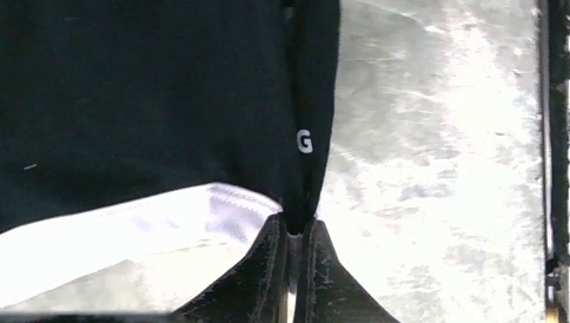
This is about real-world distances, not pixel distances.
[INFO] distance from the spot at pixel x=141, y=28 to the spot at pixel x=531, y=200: 16.6 cm
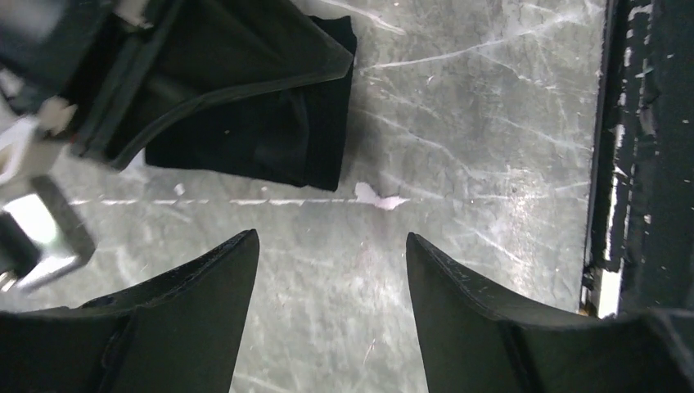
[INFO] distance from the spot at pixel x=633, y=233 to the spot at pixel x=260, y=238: 22.3 cm
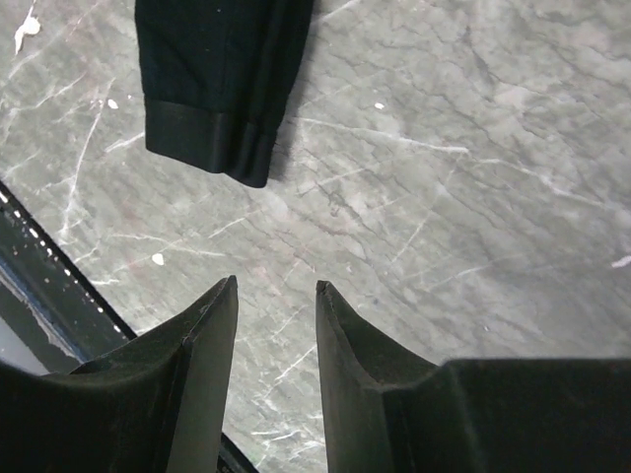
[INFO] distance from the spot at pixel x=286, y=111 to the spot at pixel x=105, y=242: 17.6 cm
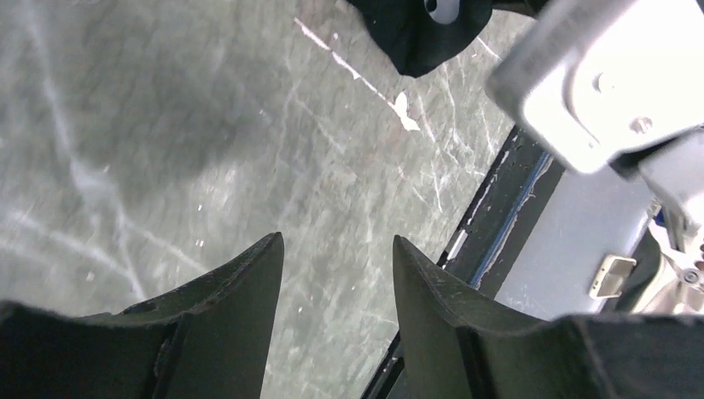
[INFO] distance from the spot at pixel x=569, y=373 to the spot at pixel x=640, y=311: 112.4 cm
